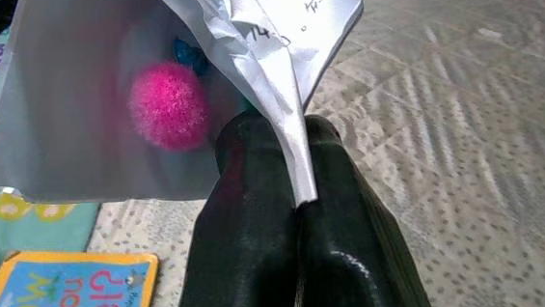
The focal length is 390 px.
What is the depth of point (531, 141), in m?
0.545
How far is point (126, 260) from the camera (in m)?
0.457
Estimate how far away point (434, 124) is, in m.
0.586
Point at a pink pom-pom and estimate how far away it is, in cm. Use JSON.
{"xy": [169, 104], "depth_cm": 10.6}
